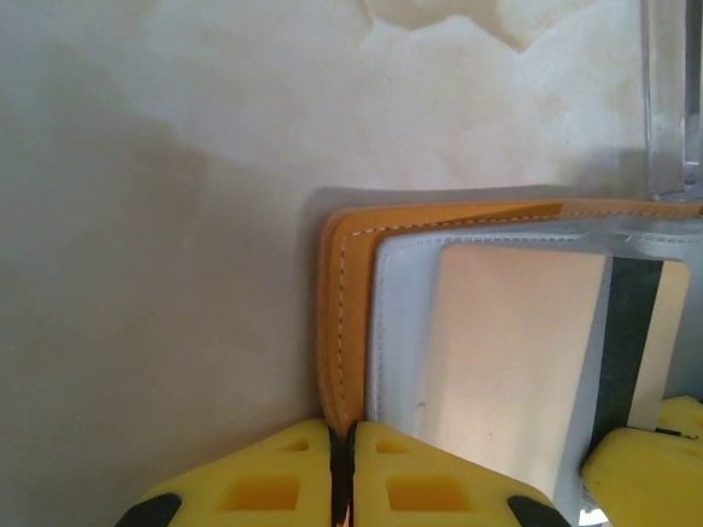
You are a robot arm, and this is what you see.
Q: Suppose the pale card at column 510, row 355 gets flicked horizontally so it leaves the picture as soon as possible. Does it go left or right?
A: right
Q: Which way does the pale card at column 510, row 355 travel if it's shoved outward, away from the photo's middle, left or right?
A: right
